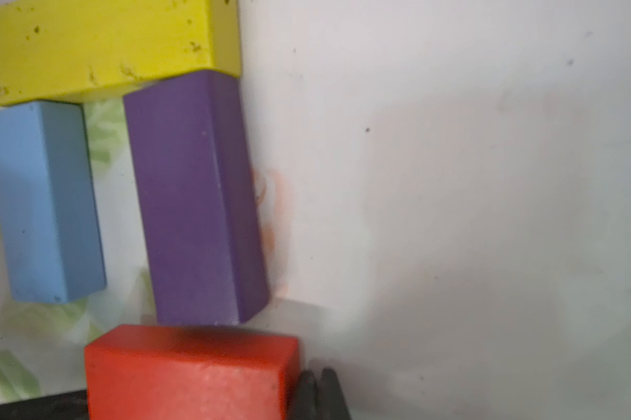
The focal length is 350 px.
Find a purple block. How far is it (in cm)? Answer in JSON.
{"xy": [185, 114], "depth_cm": 8.9}
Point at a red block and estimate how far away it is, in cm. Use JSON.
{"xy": [188, 393], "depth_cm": 9.3}
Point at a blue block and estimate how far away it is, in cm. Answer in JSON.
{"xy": [36, 136], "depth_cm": 11.0}
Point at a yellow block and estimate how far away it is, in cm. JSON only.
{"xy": [143, 21], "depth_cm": 9.1}
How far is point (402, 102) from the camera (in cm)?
8.4
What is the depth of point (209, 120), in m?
0.087
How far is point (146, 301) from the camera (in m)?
0.121
